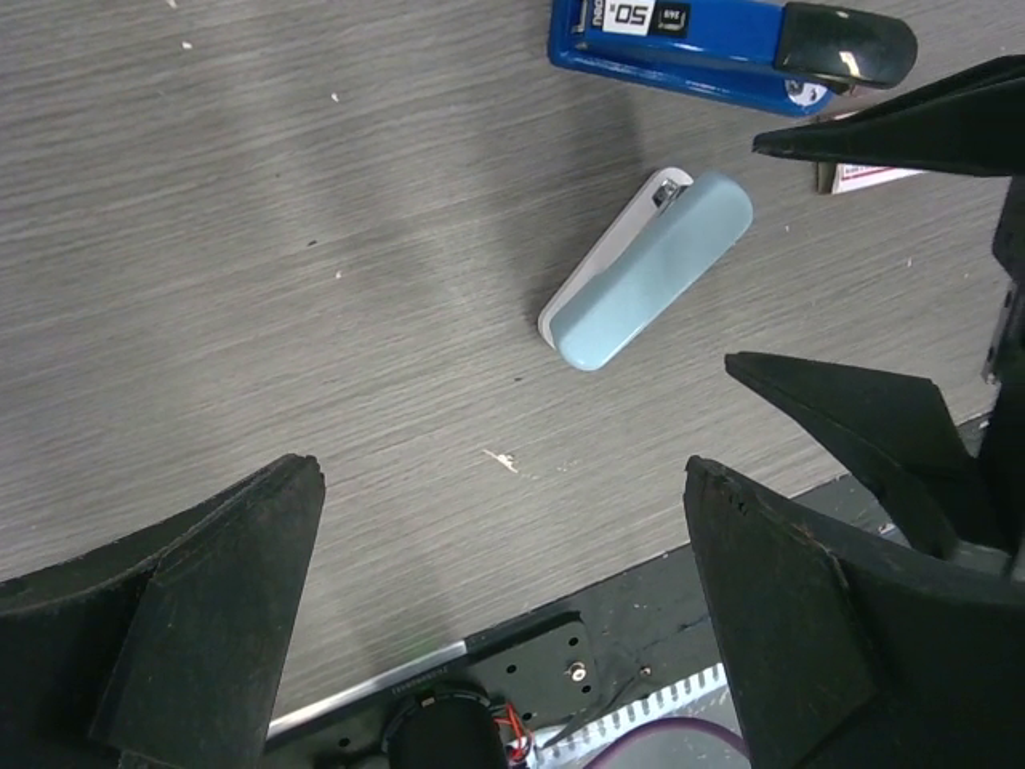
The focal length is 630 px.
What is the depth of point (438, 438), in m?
0.317
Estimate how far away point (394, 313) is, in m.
0.291
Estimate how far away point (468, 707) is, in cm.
34.4
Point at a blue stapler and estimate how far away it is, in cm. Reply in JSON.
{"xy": [766, 56], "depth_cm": 25.4}
